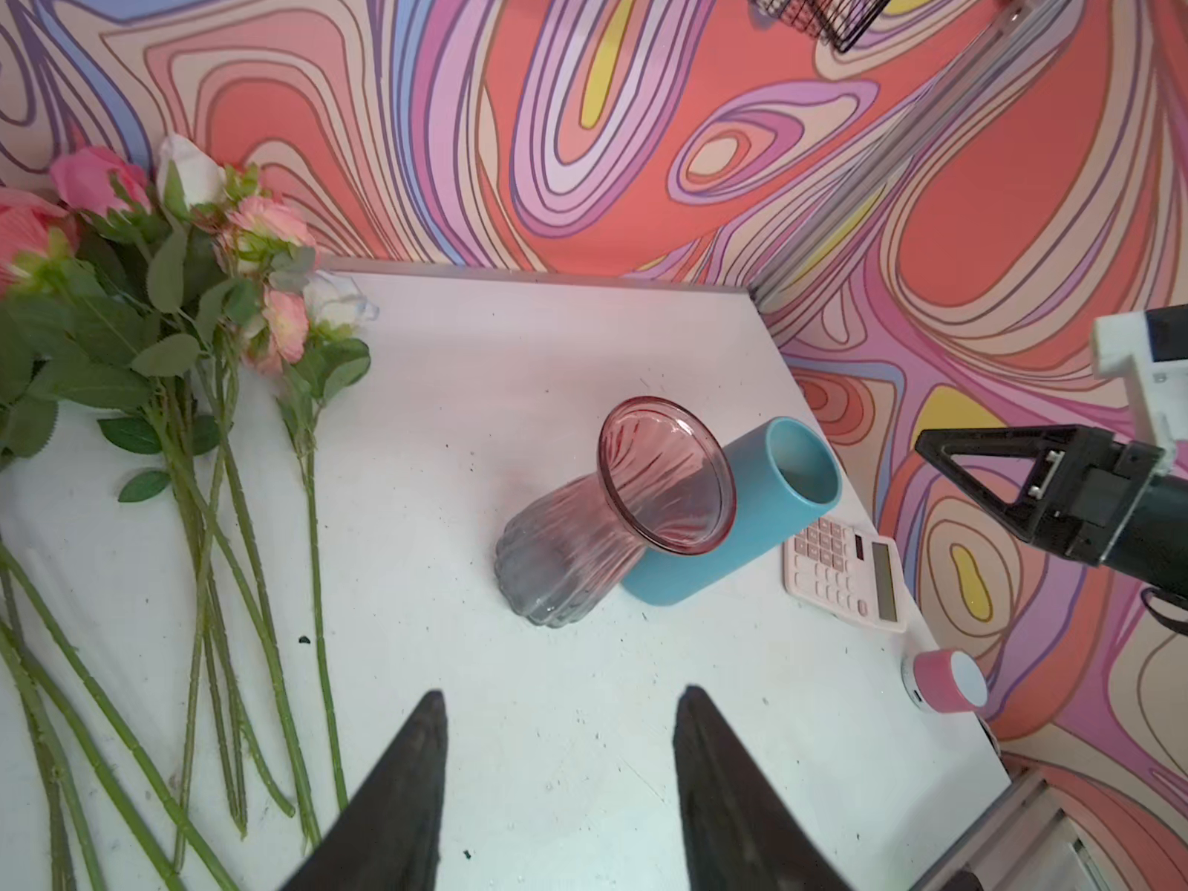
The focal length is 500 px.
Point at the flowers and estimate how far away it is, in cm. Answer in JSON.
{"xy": [168, 356], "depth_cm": 34.4}
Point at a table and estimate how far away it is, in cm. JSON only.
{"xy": [534, 347], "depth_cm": 60.5}
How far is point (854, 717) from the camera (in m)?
0.539
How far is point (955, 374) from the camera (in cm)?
66.2
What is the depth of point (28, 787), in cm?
28.7
